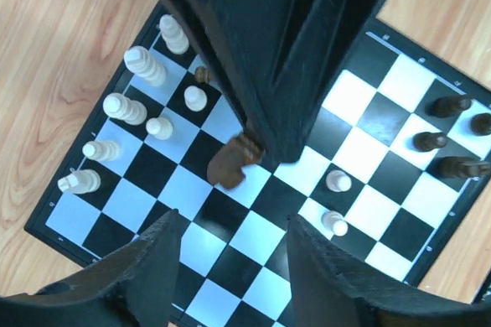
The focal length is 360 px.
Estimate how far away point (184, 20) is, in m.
0.133
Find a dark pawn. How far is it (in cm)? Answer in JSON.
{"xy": [485, 121], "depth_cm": 25.7}
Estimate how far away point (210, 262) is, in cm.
28.0
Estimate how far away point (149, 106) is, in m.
0.274
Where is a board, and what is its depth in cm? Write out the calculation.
Pixel: (404, 207)
Endpoints: (116, 72), (428, 267)
Size in the image = sqrt((428 - 116)^2 + (267 - 72)^2) = 368 px
True size ≈ 28.1 cm
Depth = focal length * true size / size in the image = 360 * 28.1 / 368 = 27.5 cm
